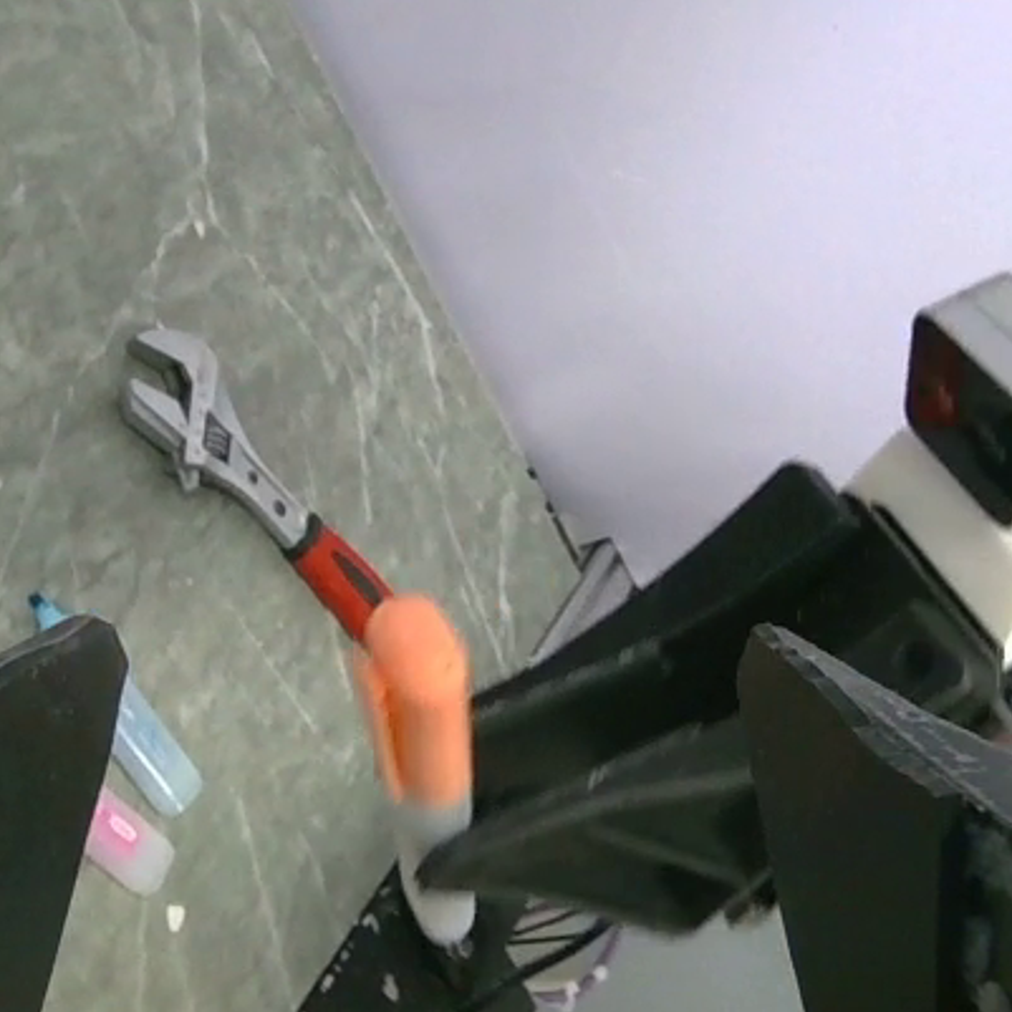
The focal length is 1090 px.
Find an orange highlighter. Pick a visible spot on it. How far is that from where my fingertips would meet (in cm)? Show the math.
Where the fingertips would meet: at (427, 642), depth ≈ 14.9 cm
Orange highlighter: at (410, 659), depth ≈ 18.9 cm
Ahead = object depth − fingertip depth = 18.9 − 14.9 = 4.0 cm
Right of the fingertips ≈ -0.5 cm
Down from the fingertips ≈ 0.8 cm
Distance = √(ahead² + right² + down²) = √(4.0² + (-0.5)² + 0.8²) = 4.1 cm
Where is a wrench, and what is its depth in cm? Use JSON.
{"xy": [180, 412], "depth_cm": 48.8}
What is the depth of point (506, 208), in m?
0.76
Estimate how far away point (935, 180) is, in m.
0.65
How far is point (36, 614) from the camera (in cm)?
40.6
